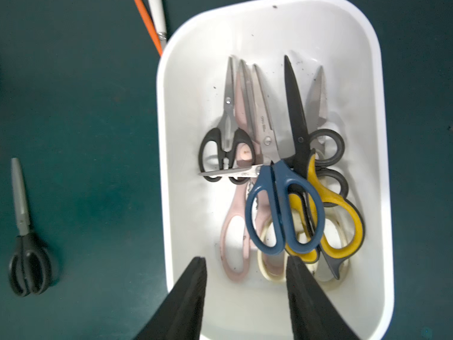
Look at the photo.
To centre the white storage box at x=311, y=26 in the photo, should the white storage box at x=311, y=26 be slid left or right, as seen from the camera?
left
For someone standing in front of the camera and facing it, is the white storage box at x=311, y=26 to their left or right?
left
